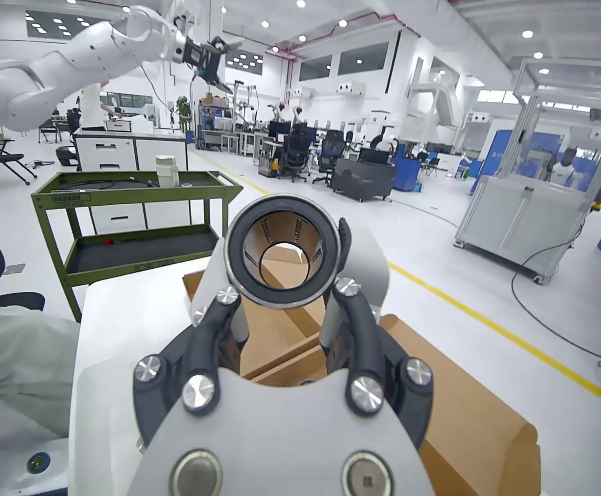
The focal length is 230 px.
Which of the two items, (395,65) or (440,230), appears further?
(395,65)

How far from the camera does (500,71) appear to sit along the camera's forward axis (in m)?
5.49

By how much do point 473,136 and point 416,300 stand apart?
6929mm

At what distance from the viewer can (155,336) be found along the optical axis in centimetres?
49.1

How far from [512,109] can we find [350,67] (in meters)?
4.78

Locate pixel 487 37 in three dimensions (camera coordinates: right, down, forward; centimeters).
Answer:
(456.9, -471.5, 464.6)

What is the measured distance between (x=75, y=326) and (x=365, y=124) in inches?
184.43

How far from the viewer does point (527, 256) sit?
2.11 meters

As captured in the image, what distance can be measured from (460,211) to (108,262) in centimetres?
512.5

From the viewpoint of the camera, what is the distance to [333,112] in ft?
23.13

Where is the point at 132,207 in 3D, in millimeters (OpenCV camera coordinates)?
(-1273, -241, 1745)

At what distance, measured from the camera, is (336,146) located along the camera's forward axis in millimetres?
4262

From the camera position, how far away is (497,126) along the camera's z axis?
5.54m

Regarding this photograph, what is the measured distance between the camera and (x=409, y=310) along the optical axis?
1.53m

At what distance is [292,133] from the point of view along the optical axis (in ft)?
13.72

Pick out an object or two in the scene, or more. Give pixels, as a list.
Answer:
- ribbed metal cylinder (283,296)

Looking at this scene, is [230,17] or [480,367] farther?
[230,17]

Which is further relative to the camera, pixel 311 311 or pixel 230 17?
pixel 230 17
